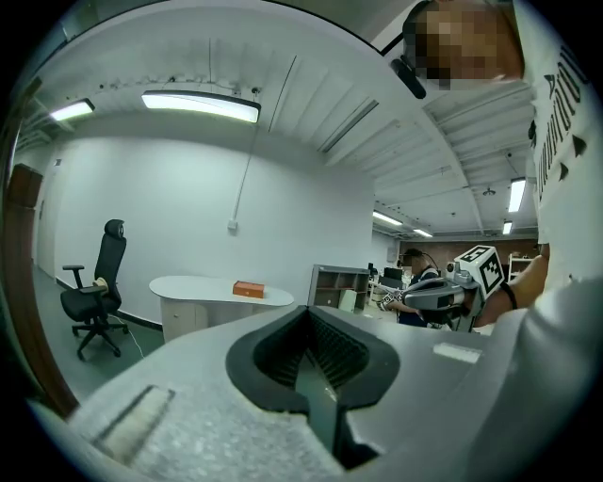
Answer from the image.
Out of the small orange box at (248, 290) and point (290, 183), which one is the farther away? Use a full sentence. In terms of distance to the camera, between the small orange box at (248, 290) and point (290, 183) the larger belongs to point (290, 183).
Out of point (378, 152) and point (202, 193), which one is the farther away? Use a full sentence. In terms of distance to the camera, between point (378, 152) and point (202, 193) the larger belongs to point (378, 152).
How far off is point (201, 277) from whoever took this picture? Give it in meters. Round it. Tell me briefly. The range from the camera to point (201, 277) is 1.2 meters.
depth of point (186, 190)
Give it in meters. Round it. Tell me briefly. Looking through the camera, point (186, 190) is about 1.2 meters away.
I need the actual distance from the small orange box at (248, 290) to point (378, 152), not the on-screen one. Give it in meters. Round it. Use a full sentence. Point (378, 152) lies at a distance from the small orange box at (248, 290) of about 2.2 meters.
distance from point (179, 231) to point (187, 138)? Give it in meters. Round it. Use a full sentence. Measured point to point, point (179, 231) and point (187, 138) are 1.1 meters apart.
